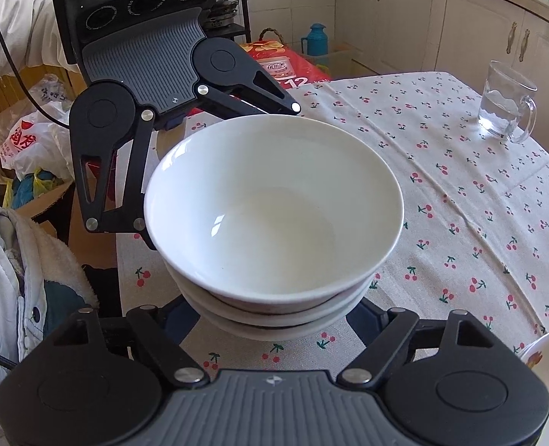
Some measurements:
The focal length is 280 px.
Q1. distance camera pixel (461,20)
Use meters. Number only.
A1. 0.75

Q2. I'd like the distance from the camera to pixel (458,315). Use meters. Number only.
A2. 0.08

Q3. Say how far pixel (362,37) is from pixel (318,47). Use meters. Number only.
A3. 0.29

